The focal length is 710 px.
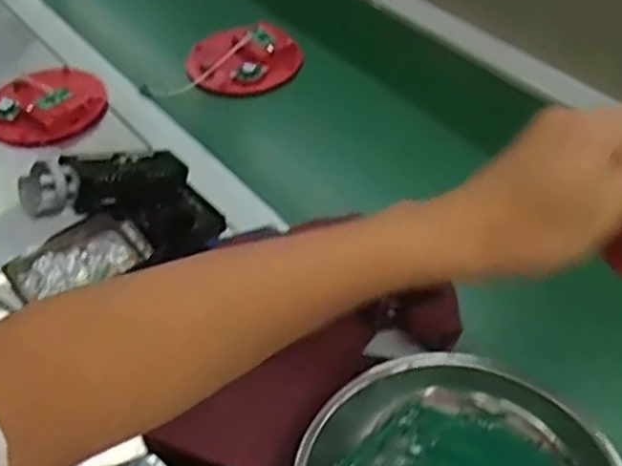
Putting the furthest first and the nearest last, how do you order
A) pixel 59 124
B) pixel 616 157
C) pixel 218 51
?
pixel 218 51
pixel 59 124
pixel 616 157

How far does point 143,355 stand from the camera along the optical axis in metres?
0.335

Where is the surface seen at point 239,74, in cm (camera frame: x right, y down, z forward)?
(-7.5, -16.5, 74.7)

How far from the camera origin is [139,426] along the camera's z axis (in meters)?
0.352

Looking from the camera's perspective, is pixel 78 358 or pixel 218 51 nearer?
pixel 78 358

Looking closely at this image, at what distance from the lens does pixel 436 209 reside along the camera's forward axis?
0.368 m

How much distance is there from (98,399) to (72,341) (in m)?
0.036

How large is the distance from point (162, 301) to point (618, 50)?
1185 mm

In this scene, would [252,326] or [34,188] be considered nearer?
[252,326]

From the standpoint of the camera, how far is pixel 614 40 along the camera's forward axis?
4.194 feet

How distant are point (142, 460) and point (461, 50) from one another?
2.148 ft

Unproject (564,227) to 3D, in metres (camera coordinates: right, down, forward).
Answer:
(0.119, -0.002, 0.339)

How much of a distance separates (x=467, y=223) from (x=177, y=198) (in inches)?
10.68

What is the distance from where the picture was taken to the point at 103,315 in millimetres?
317

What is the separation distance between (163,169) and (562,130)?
0.303 meters

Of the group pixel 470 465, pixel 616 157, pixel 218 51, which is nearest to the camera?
pixel 616 157

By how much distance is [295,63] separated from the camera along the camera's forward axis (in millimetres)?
769

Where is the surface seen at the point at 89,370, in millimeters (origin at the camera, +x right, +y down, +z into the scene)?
(-101, 63, 321)

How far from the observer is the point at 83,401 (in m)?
0.326

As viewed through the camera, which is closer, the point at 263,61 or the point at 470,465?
the point at 470,465

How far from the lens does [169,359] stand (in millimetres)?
343

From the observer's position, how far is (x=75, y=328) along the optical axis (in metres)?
0.312
